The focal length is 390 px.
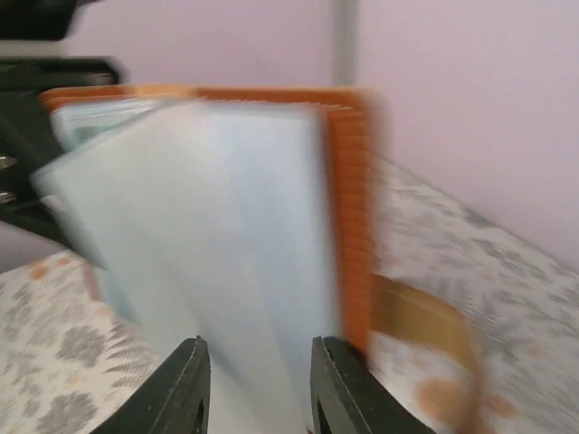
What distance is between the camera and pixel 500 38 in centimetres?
48.8

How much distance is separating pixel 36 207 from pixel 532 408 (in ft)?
1.461

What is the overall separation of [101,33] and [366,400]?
0.600 m

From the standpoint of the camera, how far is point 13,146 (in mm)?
145

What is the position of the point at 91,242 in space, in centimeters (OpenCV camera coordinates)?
(-7.7, 1.0, 14.4)

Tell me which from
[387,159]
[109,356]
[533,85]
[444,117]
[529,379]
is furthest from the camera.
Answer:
[387,159]

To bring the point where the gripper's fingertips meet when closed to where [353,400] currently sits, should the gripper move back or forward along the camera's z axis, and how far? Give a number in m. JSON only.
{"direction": "back", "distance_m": 0.030}

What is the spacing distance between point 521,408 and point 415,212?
1.013 ft

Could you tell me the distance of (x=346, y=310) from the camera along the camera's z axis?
0.285 feet

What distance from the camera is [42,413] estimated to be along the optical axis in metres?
0.393

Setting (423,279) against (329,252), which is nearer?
(329,252)

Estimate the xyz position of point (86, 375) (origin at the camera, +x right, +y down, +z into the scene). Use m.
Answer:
(-0.235, 0.184, 0.427)

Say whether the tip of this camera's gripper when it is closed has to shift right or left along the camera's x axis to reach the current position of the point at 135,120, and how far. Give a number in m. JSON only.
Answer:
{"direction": "left", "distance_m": 0.040}

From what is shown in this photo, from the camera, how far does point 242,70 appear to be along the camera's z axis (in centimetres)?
64.8

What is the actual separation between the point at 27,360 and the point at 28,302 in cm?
10.4

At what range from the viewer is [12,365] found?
441 millimetres

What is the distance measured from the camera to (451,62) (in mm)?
559

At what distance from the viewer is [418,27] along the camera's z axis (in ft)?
1.920

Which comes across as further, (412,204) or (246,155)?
(412,204)

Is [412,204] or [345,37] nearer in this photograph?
[412,204]

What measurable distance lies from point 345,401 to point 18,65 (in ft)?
0.625

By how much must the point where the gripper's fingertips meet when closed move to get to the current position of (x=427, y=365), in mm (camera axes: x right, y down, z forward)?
(151, 122, 325)

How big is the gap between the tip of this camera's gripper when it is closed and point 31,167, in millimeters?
123

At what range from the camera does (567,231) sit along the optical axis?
0.508 metres

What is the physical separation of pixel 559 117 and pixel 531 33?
100 millimetres

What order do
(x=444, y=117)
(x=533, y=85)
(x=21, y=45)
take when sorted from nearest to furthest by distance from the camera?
(x=21, y=45)
(x=533, y=85)
(x=444, y=117)

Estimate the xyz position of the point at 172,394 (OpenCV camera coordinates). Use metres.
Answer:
(-0.020, 0.031, 0.065)
